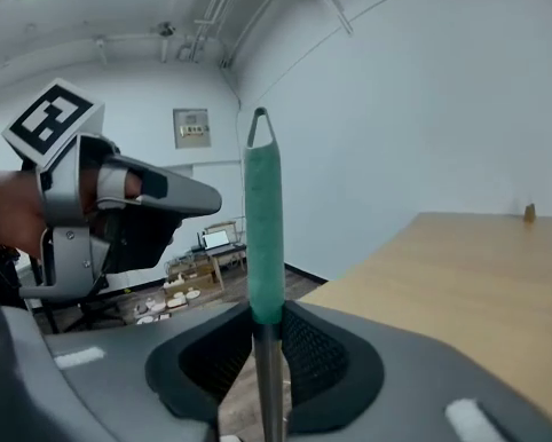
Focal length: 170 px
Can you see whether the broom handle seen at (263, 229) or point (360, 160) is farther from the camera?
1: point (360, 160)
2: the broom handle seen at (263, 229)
1
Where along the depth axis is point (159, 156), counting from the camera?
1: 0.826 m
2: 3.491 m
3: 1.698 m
3
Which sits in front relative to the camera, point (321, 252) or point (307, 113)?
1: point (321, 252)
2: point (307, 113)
2
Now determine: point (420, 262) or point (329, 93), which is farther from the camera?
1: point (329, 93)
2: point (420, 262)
1
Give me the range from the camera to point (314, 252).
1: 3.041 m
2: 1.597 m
2
